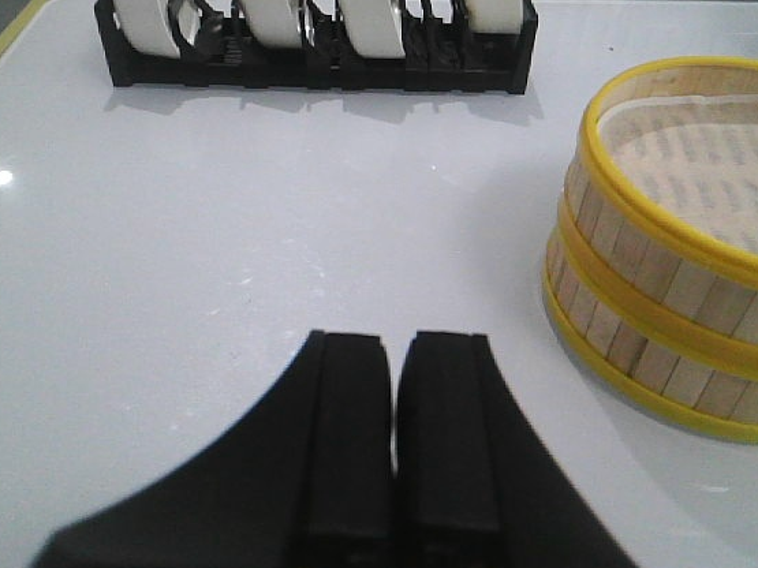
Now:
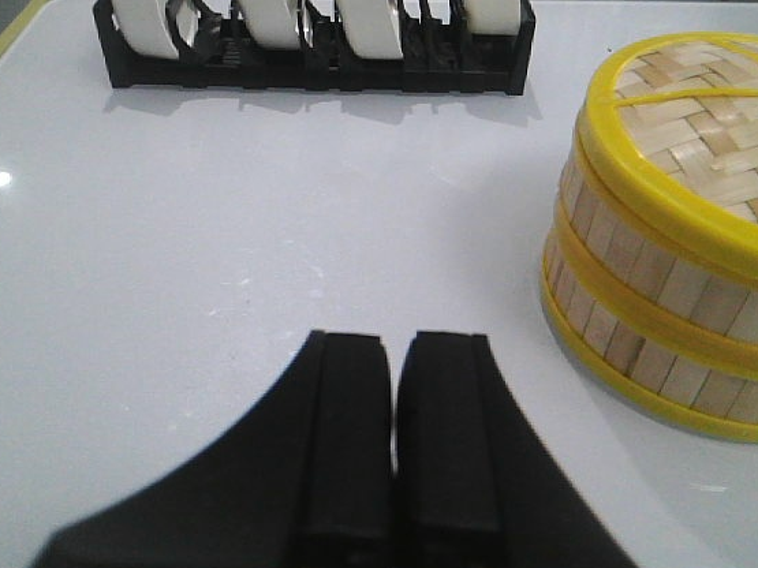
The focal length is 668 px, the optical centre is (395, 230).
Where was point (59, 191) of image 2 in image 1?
[60, 190]
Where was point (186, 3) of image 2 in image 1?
[187, 1]
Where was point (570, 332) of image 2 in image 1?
[572, 332]
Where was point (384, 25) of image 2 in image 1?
[386, 24]
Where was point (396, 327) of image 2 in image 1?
[397, 326]
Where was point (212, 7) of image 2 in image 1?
[213, 6]
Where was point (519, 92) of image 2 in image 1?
[521, 91]
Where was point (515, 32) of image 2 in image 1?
[517, 31]
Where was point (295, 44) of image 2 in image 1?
[297, 43]
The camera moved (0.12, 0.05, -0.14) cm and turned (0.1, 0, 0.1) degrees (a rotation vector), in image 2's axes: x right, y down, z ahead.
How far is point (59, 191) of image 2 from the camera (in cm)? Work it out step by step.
In image 1: (60, 190)
Lens distortion: small
Without the rotation = (60, 190) rotated by (-0.1, 0, -0.1) degrees = (60, 192)
Disparity in x = 60 - 59 = 1 px, too small to triangulate
Depth by eye ≈ 53.4 cm
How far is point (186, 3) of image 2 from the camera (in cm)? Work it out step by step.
In image 1: (187, 1)
Lens distortion: small
Without the rotation = (187, 1) rotated by (-0.1, 0, -0.1) degrees = (187, 3)
Disparity in x = 187 - 186 = 1 px, too small to triangulate
Depth by eye ≈ 68.3 cm
